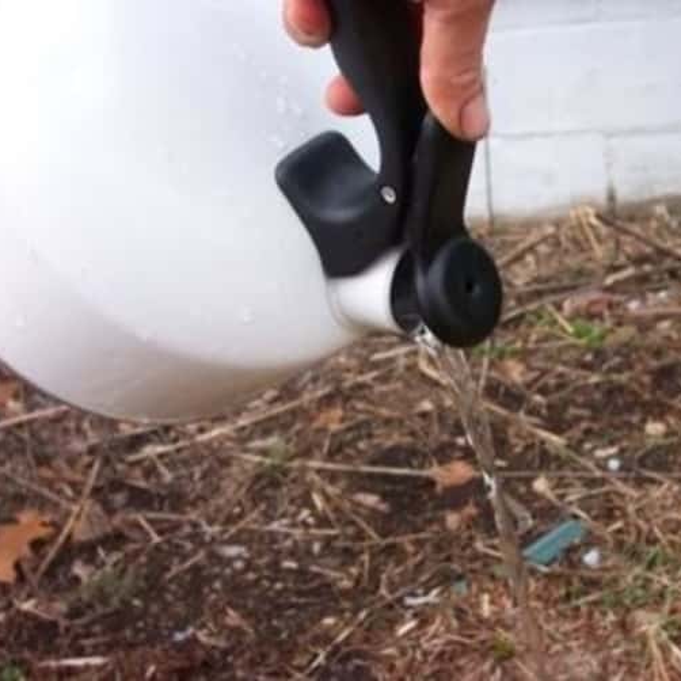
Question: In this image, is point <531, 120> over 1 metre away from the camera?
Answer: Yes.

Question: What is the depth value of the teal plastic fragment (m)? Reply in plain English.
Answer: Estimated at 2.16 metres.

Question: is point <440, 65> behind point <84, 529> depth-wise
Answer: No.

